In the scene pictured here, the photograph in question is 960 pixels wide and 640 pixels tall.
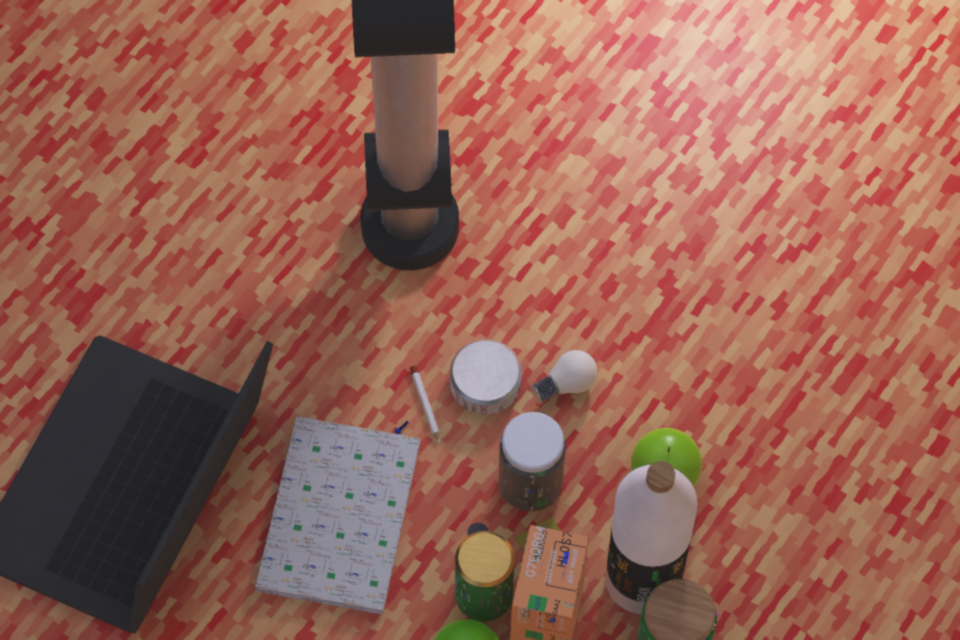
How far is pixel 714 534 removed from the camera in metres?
3.170

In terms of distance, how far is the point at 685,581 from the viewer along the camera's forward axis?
302.3cm

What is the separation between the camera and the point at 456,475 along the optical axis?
320.0 cm

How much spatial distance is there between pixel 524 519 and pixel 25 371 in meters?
0.620

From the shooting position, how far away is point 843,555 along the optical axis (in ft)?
10.365

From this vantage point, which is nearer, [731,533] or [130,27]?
[731,533]

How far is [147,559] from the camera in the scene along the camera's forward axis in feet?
10.297

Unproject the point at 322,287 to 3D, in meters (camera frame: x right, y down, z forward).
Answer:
(-0.190, -0.039, 3.305)

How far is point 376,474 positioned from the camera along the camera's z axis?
3184 millimetres

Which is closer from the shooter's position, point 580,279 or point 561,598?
point 561,598

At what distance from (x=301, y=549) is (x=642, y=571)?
40.7cm

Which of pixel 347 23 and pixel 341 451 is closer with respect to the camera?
pixel 341 451

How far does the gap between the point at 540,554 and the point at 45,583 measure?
1.912ft

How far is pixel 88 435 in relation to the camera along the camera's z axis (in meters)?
3.206

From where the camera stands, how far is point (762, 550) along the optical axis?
3.161 m

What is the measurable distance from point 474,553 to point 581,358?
0.308m

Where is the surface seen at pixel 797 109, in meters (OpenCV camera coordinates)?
(0.396, -0.262, 3.416)
